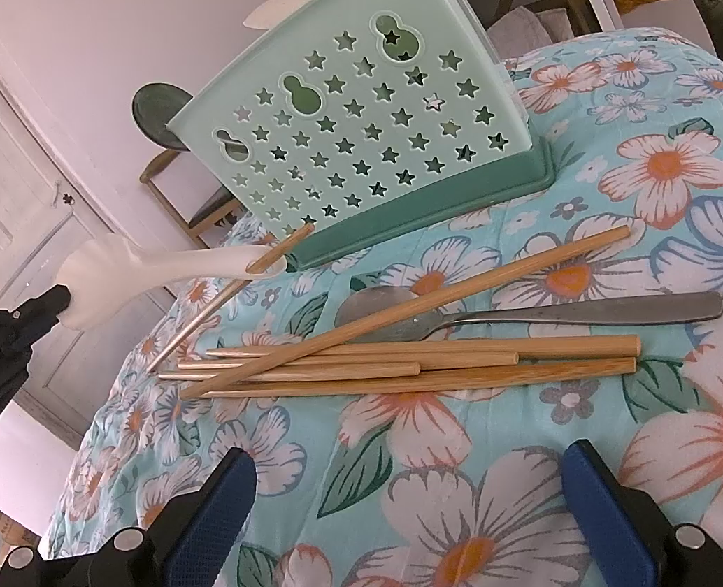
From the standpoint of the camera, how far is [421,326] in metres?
0.18

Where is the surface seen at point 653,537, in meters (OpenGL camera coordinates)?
(0.055, -0.046, -0.058)

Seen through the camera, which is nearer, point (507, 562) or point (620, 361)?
point (507, 562)

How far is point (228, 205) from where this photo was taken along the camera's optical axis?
1.46 meters

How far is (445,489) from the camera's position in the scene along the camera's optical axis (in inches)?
4.55

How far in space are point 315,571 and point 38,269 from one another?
193.1 cm

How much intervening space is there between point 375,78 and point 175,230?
1793mm

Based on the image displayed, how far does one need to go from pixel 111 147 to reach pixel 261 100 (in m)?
1.81

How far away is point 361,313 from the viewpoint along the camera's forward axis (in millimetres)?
204

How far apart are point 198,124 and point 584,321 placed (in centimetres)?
22.9

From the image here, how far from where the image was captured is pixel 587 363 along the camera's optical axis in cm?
11.5

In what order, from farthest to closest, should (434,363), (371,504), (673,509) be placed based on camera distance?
(434,363), (371,504), (673,509)

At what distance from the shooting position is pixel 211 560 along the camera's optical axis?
0.08 metres

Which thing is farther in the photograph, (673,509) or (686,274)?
(686,274)

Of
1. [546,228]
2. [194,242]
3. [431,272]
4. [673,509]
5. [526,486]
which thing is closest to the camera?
[673,509]

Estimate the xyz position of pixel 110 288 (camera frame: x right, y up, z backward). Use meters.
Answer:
(-0.151, 0.006, -0.227)

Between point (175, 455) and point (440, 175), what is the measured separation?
21.3cm

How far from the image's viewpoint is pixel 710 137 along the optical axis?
14.2cm

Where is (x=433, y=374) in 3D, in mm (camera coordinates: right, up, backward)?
(26, -29, -149)

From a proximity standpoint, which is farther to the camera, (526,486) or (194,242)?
(194,242)

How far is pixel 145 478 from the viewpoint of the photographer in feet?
0.71

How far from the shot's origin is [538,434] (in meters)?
0.11

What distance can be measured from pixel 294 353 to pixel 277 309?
0.07m
